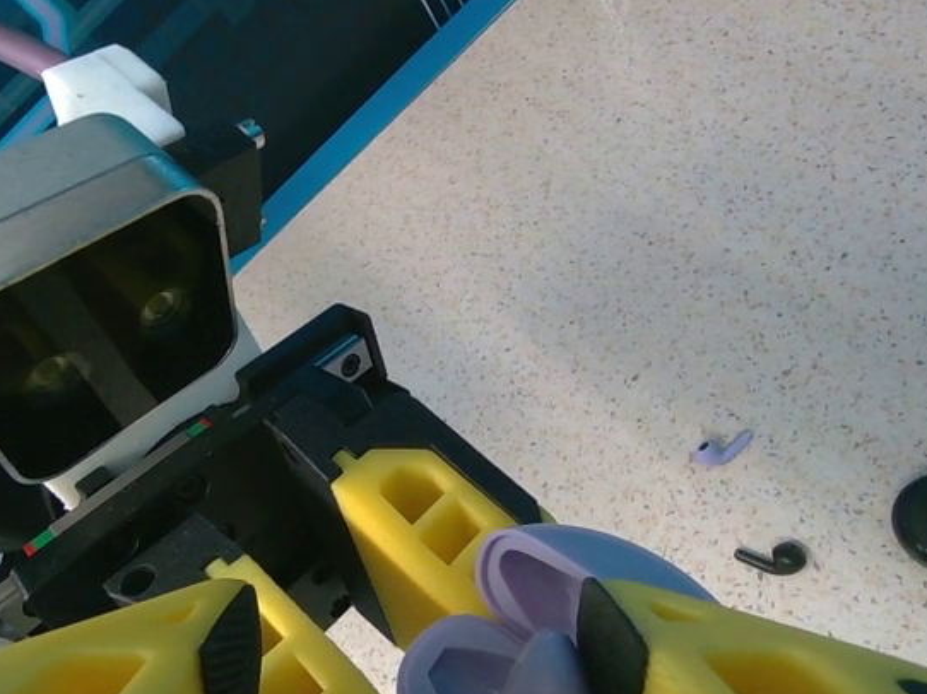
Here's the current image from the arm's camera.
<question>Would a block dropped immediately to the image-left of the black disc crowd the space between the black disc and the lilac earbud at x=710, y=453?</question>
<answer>yes</answer>
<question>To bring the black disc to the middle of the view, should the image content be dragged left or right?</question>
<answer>left</answer>
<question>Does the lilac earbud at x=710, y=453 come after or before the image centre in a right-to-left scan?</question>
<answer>before</answer>
